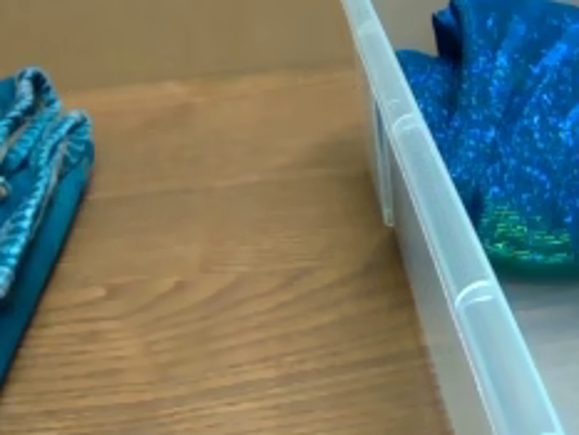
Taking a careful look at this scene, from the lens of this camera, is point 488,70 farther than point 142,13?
No

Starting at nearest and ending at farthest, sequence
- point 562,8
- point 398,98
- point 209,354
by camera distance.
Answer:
point 398,98 → point 209,354 → point 562,8

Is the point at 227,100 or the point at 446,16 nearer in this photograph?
the point at 446,16

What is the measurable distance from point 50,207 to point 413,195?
0.854ft

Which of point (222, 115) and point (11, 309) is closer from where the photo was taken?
point (11, 309)

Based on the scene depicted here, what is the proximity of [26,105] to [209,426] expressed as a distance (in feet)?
0.772

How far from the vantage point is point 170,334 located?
0.371m

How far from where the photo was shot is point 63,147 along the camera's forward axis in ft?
1.479

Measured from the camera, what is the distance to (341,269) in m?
0.401

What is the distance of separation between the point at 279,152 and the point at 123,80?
0.609 ft

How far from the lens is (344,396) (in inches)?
13.00

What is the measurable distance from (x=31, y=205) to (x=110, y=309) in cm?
6.3

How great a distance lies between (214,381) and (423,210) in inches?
6.76

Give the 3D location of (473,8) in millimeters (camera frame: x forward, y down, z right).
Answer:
(401, -104, 91)

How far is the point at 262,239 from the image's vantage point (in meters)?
0.428

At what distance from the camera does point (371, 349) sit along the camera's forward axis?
1.152 feet

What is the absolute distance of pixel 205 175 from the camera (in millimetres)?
493

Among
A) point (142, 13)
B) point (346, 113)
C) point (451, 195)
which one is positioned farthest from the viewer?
point (142, 13)

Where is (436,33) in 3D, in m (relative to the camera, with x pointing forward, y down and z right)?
(0.418, -0.095, 0.075)

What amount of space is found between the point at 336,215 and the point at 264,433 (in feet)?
0.512

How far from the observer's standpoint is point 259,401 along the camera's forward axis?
0.331 meters

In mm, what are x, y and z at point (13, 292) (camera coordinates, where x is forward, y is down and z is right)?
(359, 33, -124)

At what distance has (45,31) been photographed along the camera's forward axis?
60.0 centimetres
